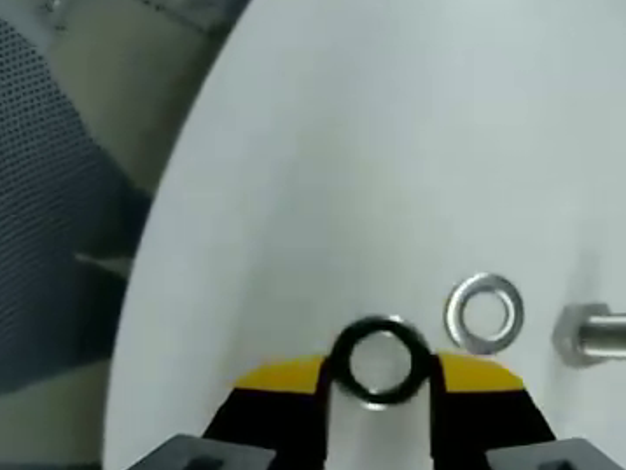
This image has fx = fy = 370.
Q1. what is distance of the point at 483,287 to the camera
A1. Roughly 5.7 inches.

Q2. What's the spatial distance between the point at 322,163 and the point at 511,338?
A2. Somewhere around 4.5 inches.

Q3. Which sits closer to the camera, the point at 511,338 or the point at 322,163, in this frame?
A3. The closer one is the point at 511,338.

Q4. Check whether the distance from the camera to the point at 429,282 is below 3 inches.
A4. no

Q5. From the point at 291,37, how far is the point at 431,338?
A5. It comes to 6.7 inches.

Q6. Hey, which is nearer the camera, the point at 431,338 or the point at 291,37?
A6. The closer one is the point at 431,338.

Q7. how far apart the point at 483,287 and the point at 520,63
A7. That's roughly 4.9 inches.

